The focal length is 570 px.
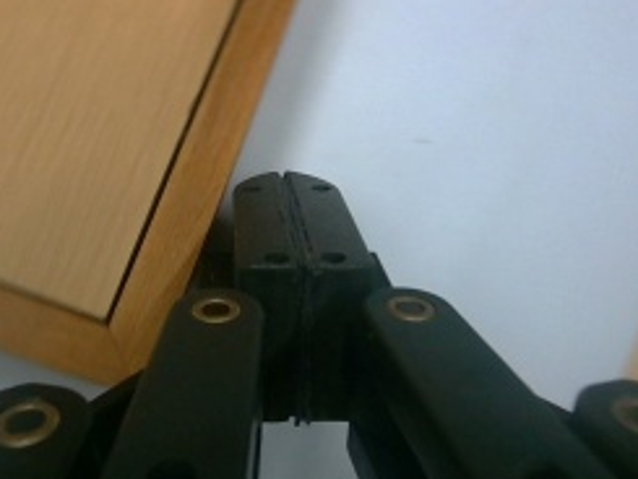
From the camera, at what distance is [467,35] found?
0.142m

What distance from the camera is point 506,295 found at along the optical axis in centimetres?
13.2

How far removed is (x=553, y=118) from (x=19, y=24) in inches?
4.92

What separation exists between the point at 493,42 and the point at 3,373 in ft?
0.442

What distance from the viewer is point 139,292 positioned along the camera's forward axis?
0.111m

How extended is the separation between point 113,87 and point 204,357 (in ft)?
0.252

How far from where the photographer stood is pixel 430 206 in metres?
0.133

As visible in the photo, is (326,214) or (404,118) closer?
(326,214)

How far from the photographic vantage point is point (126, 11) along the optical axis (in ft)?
0.405

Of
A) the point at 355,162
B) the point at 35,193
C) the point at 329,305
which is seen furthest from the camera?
the point at 355,162

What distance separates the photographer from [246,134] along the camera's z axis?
12.4 centimetres

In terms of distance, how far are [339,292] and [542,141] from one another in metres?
0.080

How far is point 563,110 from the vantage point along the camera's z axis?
14.4cm

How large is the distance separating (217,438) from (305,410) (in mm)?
37

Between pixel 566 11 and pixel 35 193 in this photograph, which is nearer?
pixel 35 193

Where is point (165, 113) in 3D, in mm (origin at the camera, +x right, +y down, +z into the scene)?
(-34, -28, 121)

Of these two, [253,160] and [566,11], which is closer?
[253,160]

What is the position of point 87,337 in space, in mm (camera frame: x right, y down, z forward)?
(-46, 19, 107)

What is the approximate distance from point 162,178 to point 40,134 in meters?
0.028

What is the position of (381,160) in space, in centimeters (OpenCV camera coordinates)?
(1.4, -1.8, 13.2)

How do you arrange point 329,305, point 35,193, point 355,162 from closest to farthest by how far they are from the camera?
point 329,305
point 35,193
point 355,162

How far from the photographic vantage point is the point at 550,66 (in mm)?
146

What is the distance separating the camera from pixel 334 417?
0.299 feet
